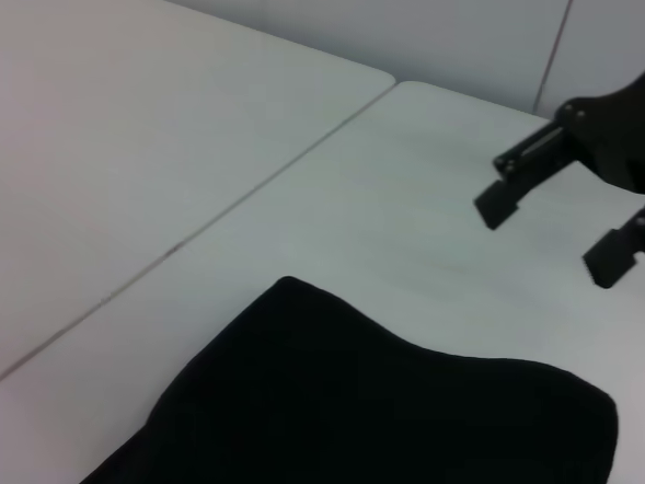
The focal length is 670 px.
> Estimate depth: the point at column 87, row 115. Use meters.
About 0.638 meters
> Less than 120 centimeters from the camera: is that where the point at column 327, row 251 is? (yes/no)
Yes
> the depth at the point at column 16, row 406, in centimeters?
About 35.6 centimeters
